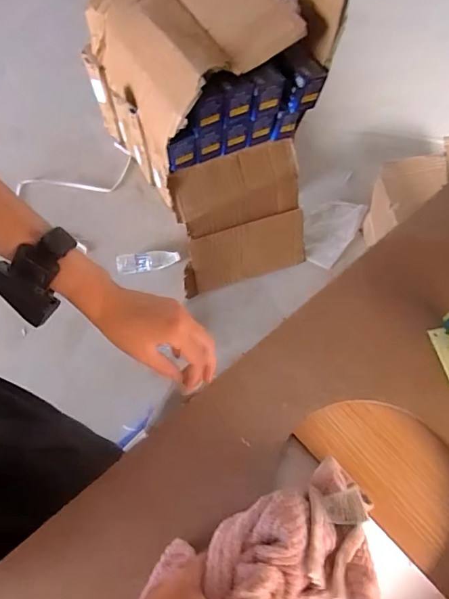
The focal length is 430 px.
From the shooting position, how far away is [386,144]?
1.756 metres

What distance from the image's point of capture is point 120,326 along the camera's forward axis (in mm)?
385

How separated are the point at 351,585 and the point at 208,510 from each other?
137 millimetres

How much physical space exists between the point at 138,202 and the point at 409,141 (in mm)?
1066

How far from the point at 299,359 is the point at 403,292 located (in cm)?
14.6

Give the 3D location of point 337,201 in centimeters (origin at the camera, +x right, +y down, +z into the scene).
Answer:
(40.3, -34.9, 159.6)

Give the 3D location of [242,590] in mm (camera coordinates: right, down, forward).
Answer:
(13, 219, 312)

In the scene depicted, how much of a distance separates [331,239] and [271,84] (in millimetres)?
580

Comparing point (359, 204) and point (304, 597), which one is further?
point (359, 204)

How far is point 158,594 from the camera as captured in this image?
331mm

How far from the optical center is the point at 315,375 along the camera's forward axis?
469mm

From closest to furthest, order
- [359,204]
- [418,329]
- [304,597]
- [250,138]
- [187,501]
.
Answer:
[304,597] < [187,501] < [418,329] < [250,138] < [359,204]

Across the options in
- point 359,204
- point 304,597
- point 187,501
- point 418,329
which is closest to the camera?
point 304,597

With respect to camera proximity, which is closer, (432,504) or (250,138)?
(432,504)

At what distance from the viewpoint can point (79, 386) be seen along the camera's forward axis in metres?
1.453

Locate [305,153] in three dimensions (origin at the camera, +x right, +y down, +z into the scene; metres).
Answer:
(0.322, -0.589, 1.802)

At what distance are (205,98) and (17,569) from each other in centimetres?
106.2

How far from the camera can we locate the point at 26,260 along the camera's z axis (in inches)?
14.03

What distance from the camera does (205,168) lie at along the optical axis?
1287 mm

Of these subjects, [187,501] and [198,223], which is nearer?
[187,501]

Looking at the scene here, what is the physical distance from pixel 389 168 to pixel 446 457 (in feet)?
3.359

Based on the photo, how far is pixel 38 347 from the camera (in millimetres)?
1404

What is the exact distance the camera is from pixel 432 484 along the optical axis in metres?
0.429
